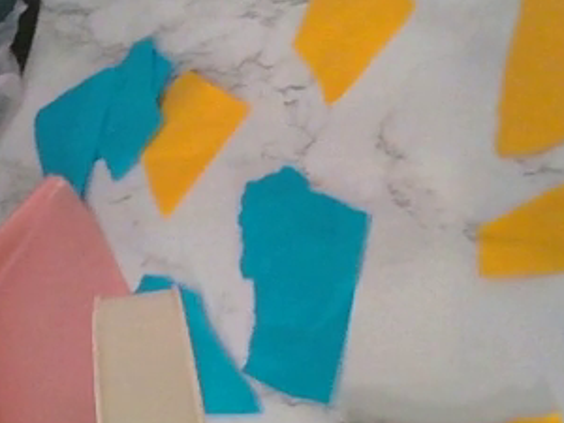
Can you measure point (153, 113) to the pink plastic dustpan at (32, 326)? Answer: About 5.2 inches
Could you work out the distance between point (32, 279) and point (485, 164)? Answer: About 9.8 inches
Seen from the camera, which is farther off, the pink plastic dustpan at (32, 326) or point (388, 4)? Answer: The pink plastic dustpan at (32, 326)
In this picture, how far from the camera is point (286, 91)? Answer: About 13.0 inches
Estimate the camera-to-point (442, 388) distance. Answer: About 10.2 inches
